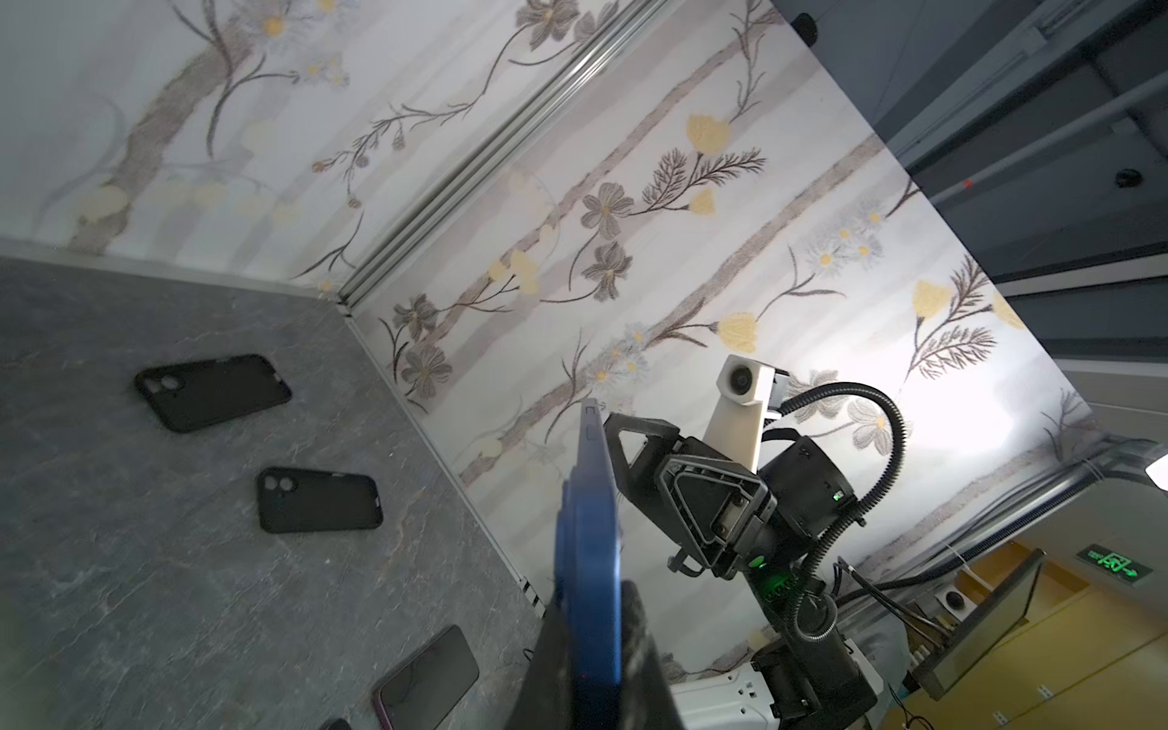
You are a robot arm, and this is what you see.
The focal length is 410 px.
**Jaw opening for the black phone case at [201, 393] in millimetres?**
roughly 79 mm

